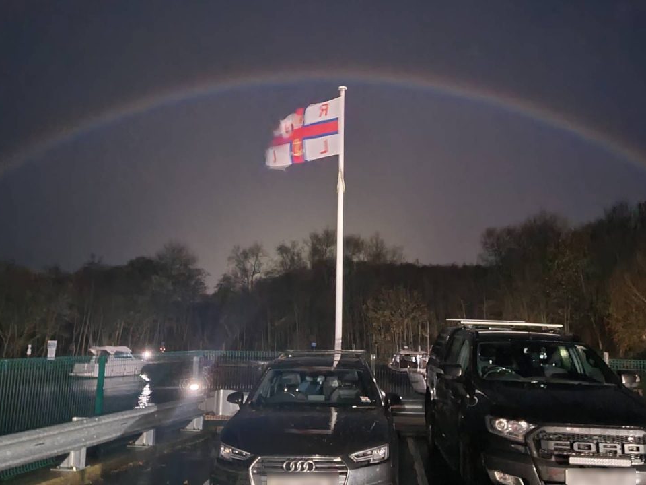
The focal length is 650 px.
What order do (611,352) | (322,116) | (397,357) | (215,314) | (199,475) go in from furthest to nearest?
(215,314)
(611,352)
(397,357)
(322,116)
(199,475)

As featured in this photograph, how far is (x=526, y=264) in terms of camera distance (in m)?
46.8

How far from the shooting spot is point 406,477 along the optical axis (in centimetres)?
898

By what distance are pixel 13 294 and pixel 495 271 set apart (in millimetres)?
35862

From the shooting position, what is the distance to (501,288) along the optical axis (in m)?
49.4

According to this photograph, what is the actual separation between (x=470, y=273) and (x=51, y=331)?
1456 inches

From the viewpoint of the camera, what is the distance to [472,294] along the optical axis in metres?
57.8

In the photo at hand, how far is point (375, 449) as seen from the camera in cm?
649

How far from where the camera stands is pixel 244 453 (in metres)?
6.36

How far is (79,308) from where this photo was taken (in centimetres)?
5721

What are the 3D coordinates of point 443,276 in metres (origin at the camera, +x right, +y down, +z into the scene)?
(11.62, 3.29, 62.38)

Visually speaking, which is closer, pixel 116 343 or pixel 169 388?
pixel 169 388

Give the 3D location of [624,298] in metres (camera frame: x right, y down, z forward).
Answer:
(15.86, 2.92, 33.92)

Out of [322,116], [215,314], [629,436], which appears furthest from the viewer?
[215,314]

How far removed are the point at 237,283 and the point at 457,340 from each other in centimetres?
5562

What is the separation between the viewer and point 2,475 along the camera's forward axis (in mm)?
8749

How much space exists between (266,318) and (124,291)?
13.3 metres

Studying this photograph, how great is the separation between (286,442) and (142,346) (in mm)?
59200

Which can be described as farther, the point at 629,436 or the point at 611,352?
the point at 611,352

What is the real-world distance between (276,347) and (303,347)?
8.62 ft

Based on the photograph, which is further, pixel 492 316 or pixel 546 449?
pixel 492 316

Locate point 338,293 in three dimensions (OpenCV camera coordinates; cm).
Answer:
(47, 151, 1912)

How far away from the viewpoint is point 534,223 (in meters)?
51.9
